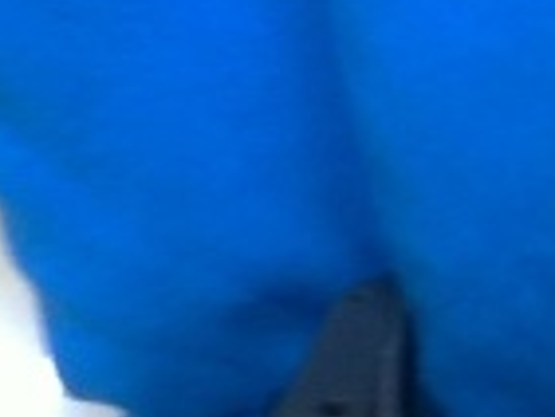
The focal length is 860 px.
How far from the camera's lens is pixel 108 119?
0.10 m

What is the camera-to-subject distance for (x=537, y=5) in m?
0.08

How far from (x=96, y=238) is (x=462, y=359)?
0.04 meters

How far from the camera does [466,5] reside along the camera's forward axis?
0.258 feet

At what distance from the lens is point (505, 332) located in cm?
7.8

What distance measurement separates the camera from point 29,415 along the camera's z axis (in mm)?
115

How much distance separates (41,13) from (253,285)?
35 mm

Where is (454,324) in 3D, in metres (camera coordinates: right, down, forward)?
(0.017, 0.011, 0.079)

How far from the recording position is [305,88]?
0.09m

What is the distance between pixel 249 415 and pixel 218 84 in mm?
35

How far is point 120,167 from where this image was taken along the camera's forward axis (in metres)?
0.10

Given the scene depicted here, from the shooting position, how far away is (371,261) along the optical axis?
0.308 ft

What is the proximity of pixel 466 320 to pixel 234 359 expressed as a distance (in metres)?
0.03

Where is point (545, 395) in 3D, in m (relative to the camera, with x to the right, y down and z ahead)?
(0.026, 0.018, 0.078)

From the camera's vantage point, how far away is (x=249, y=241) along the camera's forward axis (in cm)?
9.3

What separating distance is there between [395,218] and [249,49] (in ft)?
0.08

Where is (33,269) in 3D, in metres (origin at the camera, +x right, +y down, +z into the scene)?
(-0.025, 0.007, 0.098)

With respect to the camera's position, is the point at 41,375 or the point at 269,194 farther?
the point at 41,375

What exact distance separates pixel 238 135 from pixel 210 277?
0.01m

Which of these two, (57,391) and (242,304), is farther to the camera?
(57,391)
